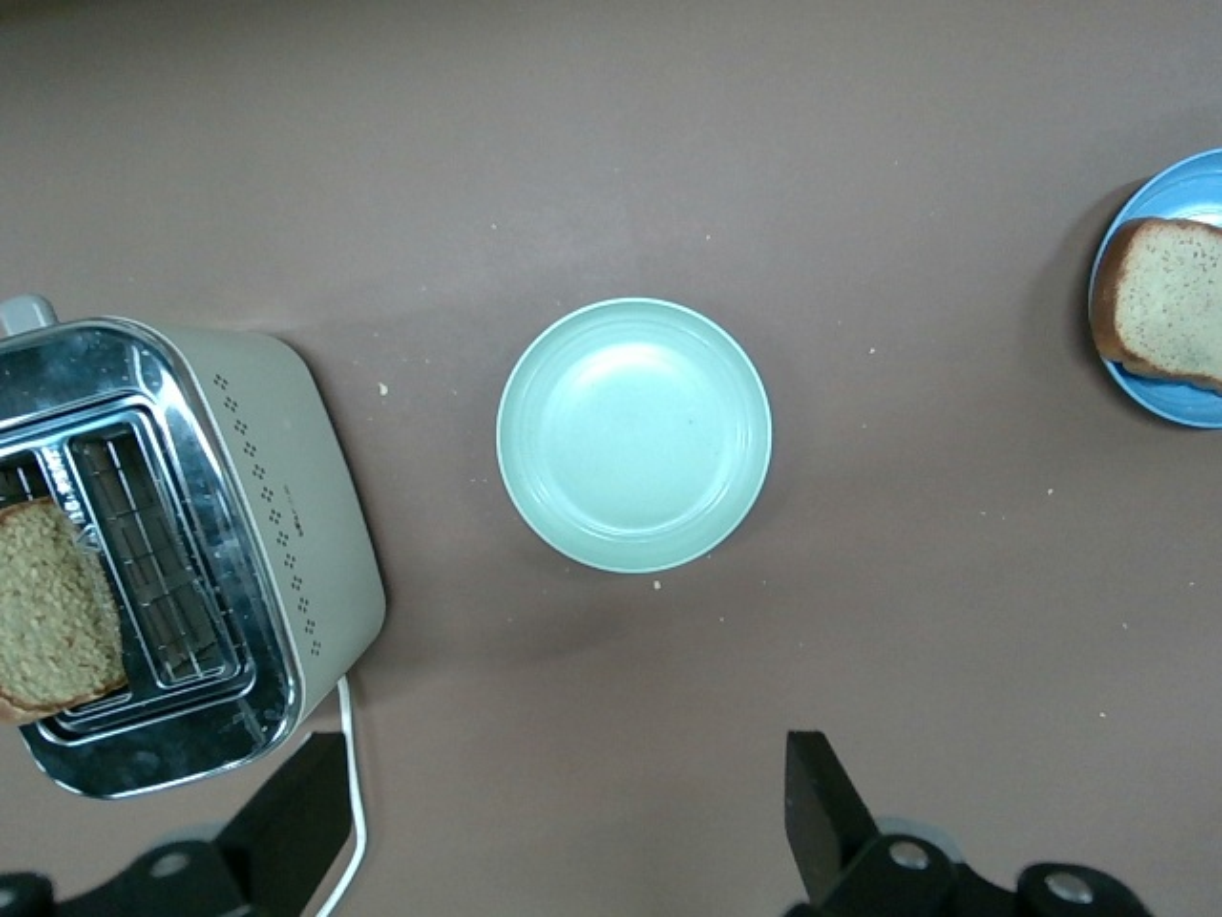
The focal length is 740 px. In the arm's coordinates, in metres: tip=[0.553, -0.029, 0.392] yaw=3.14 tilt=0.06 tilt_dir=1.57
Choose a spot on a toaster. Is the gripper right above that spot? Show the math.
Toaster: at (184, 444)
Where the gripper would land: (603, 470)
Offset right in the picture ≈ -0.209 m
Offset up in the picture ≈ 0.046 m
Picture right, in the arm's axes = (cos(yaw), sin(yaw)) = (cos(3.14), sin(3.14)) = (-1.000, 0.002)
Picture up, in the arm's axes = (-sin(yaw), cos(yaw)) = (-0.002, -1.000)
Move = offset right × picture right + offset up × picture up = -0.209 × (-1.000, 0.002) + 0.046 × (-0.002, -1.000) = (0.209, -0.046) m
Target = tip + move = (0.553, -0.029) + (0.209, -0.046) = (0.762, -0.075) m
Distance to move = √(0.209² + (-0.046)²) = 0.214 m
Lined up (within 0.02 m)? 0.214 ≥ 0.02, so no
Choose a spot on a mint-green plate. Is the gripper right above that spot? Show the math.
Mint-green plate: at (634, 421)
Where the gripper would land: (603, 470)
Offset right in the picture ≈ 0.024 m
Offset up in the picture ≈ 0.037 m
Picture right, in the arm's axes = (cos(yaw), sin(yaw)) = (cos(3.14), sin(3.14)) = (-1.000, 0.002)
Picture up, in the arm's axes = (-sin(yaw), cos(yaw)) = (-0.002, -1.000)
Move = offset right × picture right + offset up × picture up = 0.024 × (-1.000, 0.002) + 0.037 × (-0.002, -1.000) = (-0.024, -0.037) m
Target = tip + move = (0.553, -0.029) + (-0.024, -0.037) = (0.529, -0.066) m
Distance to move = √((-0.024)² + (-0.037)²) = 0.044 m
Lined up (within 0.02 m)? 0.044 ≥ 0.02, so no
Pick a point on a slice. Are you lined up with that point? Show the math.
Slice: at (62, 648)
Where the gripper would land: (603, 470)
Offset right in the picture ≈ -0.275 m
Offset up in the picture ≈ -0.056 m
Picture right, in the arm's axes = (cos(yaw), sin(yaw)) = (cos(3.14), sin(3.14)) = (-1.000, 0.002)
Picture up, in the arm's axes = (-sin(yaw), cos(yaw)) = (-0.002, -1.000)
Move = offset right × picture right + offset up × picture up = -0.275 × (-1.000, 0.002) + (-0.056) × (-0.002, -1.000) = (0.275, 0.055) m
Target = tip + move = (0.553, -0.029) + (0.275, 0.055) = (0.828, 0.026) m
Distance to move = √(0.275² + 0.055²) = 0.280 m
Lined up (within 0.02 m)? 0.280 ≥ 0.02, so no
